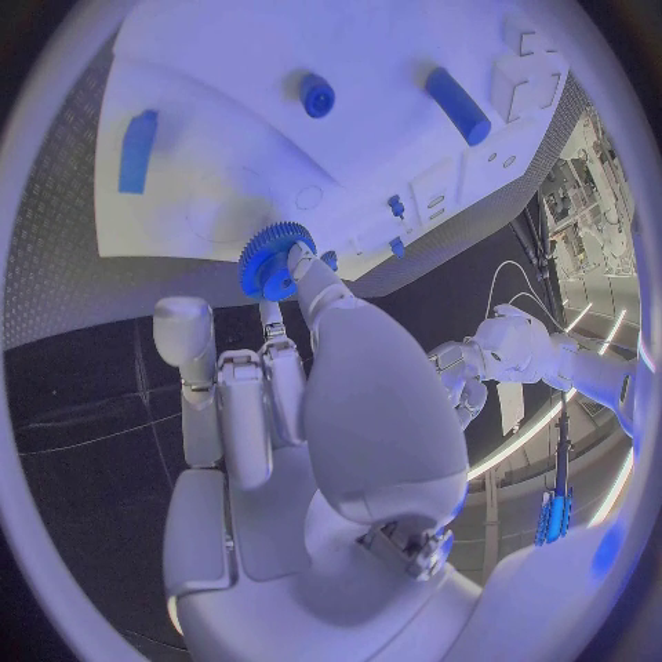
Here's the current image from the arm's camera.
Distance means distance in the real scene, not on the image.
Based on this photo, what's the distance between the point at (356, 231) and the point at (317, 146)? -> 136 mm
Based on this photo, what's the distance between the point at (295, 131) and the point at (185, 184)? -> 68 mm
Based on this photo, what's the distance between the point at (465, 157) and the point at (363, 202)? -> 121 mm
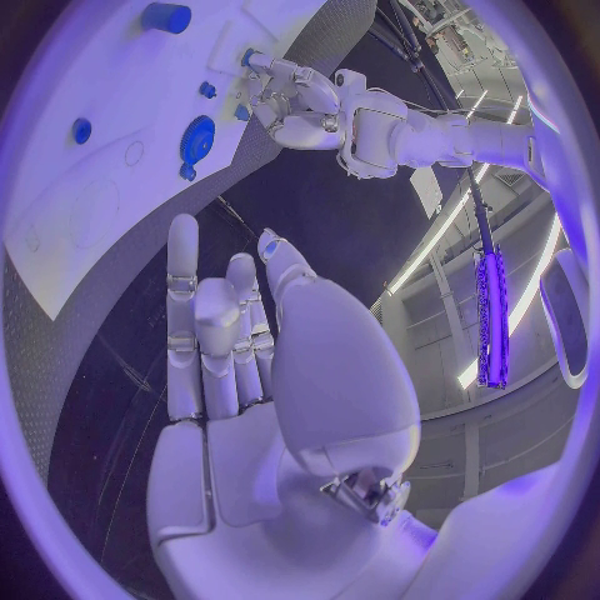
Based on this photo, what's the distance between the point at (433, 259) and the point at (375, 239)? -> 1885 mm
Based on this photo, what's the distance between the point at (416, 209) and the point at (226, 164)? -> 1166 mm
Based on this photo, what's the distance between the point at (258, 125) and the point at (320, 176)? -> 651 mm
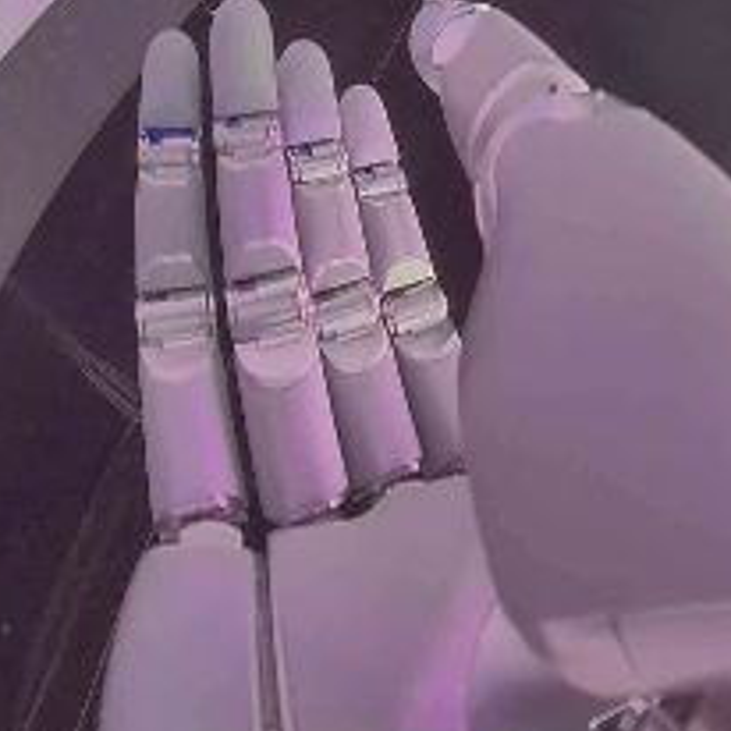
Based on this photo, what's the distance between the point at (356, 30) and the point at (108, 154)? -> 509 mm
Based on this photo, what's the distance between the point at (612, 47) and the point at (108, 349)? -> 1095 mm
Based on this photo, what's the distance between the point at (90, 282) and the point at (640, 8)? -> 1129 mm
